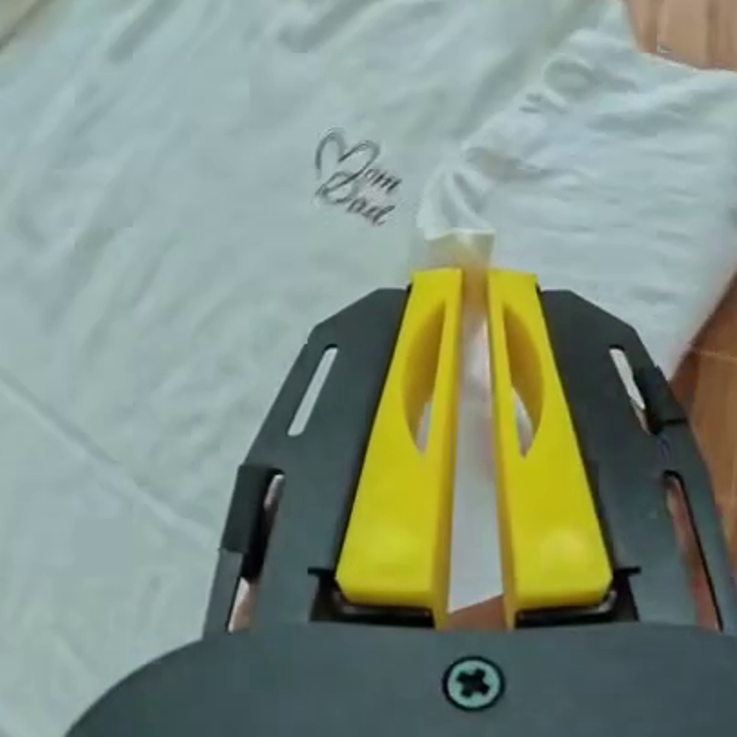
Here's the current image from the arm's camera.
**Which is closer to the camera if you compare the point at <504, 171> and the point at <88, 111>?
(A) the point at <504, 171>
(B) the point at <88, 111>**
(A) the point at <504, 171>

**does the point at <595, 241> exceed 10 centimeters in distance from the camera
(A) Yes
(B) No**
(A) Yes

**Compute the norm of the vector from the point at <60, 417> to the point at <88, 111>.
(A) 18.8 centimeters
(B) 31.7 centimeters
(C) 11.1 centimeters
(D) 6.6 centimeters**
(A) 18.8 centimeters

**Which of the point at <60, 417> and the point at <734, 483> is the camera farther from?
(A) the point at <734, 483>
(B) the point at <60, 417>**
(B) the point at <60, 417>

**distance the point at <701, 90> and the point at <734, 483>
(A) 11.9 centimeters
(B) 33.5 centimeters
(C) 20.0 centimeters**
(C) 20.0 centimeters

**Compute the depth of the point at <701, 90> in camera coordinates.
(A) 19.2 centimeters
(B) 30.9 centimeters**
(A) 19.2 centimeters

